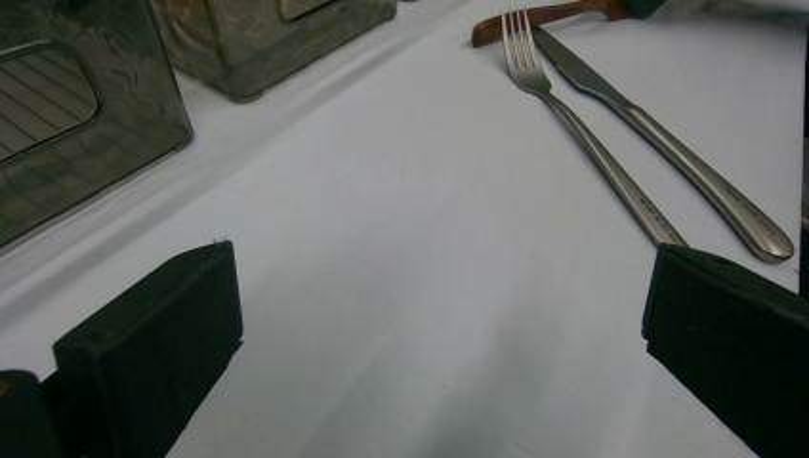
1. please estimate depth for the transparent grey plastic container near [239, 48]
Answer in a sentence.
It's about 20.4 cm away.
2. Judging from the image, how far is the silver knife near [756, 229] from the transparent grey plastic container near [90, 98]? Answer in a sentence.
It's about 28.1 cm.
